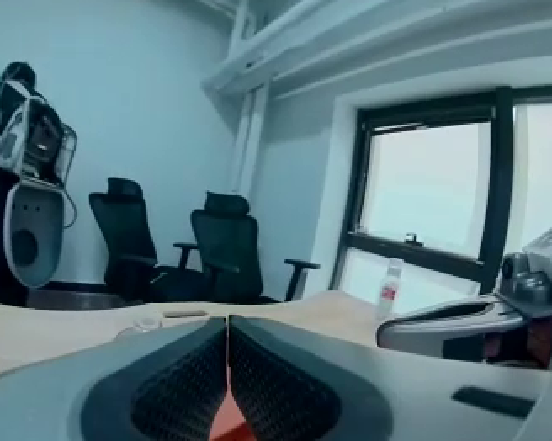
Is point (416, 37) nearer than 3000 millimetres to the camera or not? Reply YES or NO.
YES
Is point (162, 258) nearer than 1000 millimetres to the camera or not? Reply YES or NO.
NO
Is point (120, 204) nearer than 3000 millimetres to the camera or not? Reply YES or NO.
YES
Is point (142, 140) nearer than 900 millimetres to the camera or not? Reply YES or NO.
NO
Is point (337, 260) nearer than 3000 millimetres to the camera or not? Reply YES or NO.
YES
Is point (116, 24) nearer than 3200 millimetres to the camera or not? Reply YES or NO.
YES
